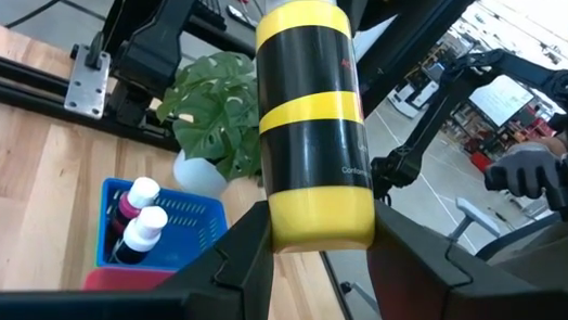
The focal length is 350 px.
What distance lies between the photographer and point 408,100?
16.571 ft

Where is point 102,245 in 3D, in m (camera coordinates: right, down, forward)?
(-0.175, 0.082, 0.340)

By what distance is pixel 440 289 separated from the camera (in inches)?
2.45

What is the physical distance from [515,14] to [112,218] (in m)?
5.231

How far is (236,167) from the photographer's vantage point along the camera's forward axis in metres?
0.454

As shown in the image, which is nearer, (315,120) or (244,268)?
(244,268)

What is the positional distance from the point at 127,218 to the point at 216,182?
150 millimetres

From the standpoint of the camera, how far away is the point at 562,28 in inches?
154.12

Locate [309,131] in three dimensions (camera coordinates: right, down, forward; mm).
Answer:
(7, -8, 95)

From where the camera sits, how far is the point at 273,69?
106 mm

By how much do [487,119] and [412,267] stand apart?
5.986 metres

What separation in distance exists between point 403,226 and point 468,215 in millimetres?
1724

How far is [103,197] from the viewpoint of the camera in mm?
377

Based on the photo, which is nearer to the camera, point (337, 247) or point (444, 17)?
point (337, 247)

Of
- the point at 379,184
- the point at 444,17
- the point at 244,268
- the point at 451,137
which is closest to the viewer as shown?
the point at 244,268

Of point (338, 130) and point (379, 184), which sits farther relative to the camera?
point (379, 184)

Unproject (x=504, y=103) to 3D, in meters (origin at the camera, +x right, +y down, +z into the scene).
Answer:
(3.138, -0.803, 4.909)

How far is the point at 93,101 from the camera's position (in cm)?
53.3

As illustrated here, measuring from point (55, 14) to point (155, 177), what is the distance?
220.8 centimetres

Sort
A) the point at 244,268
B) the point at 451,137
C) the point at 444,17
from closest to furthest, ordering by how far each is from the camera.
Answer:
the point at 244,268
the point at 444,17
the point at 451,137

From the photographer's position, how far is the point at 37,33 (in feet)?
6.302

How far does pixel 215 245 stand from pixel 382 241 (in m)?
0.041

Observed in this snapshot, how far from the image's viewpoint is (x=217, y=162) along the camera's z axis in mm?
454
